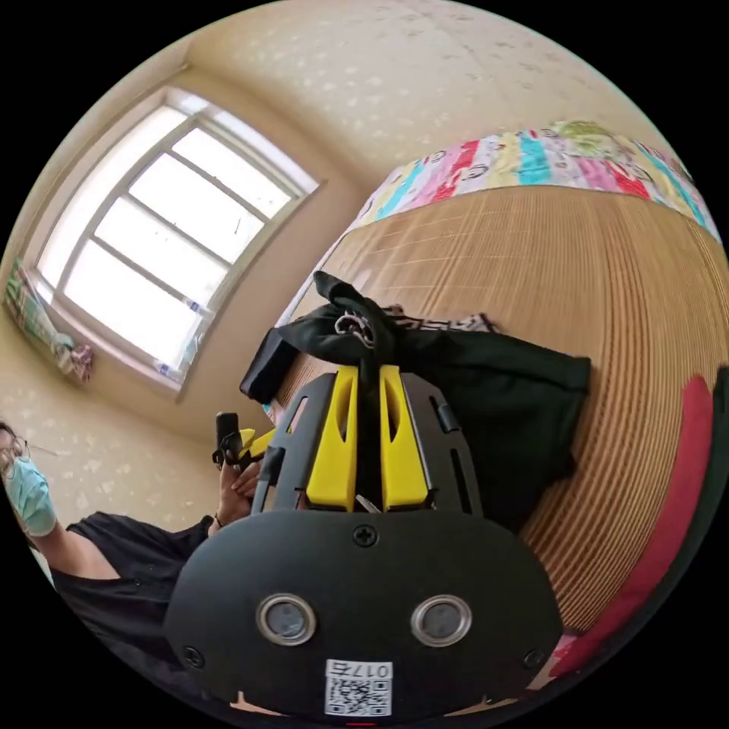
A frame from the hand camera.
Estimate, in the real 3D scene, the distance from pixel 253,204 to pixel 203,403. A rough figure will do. 1.7 m
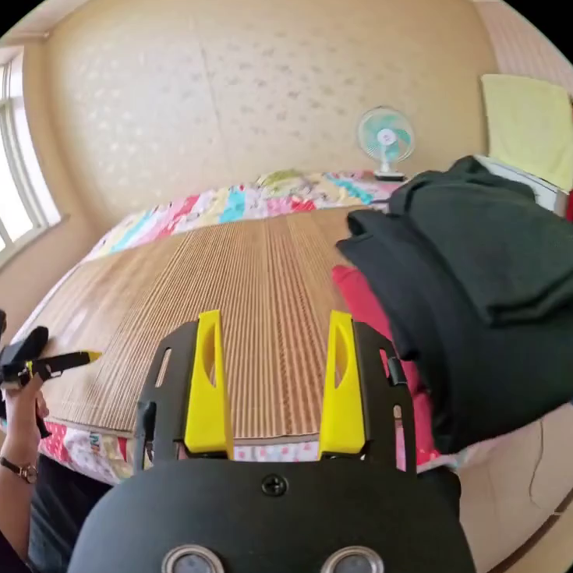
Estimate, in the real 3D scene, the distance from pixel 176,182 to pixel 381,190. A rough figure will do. 1.5 m
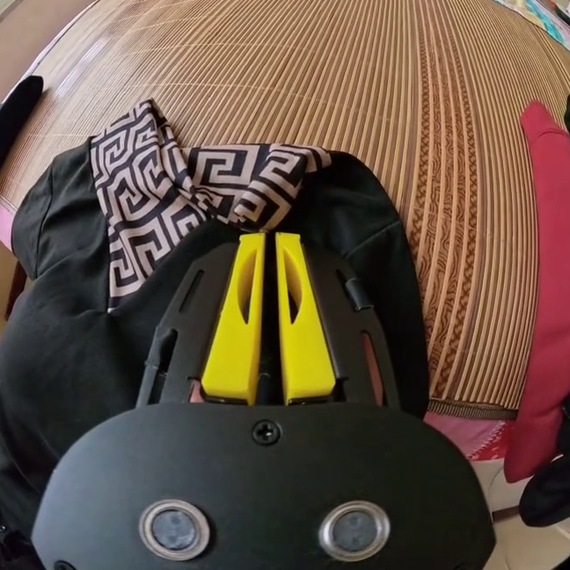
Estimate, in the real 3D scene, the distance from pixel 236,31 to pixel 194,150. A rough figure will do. 0.3 m
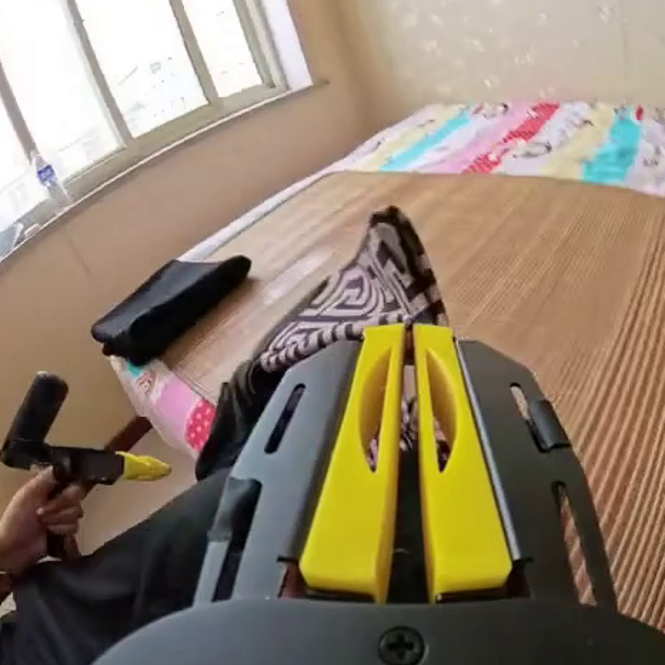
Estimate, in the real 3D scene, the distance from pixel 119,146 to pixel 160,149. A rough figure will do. 0.2 m
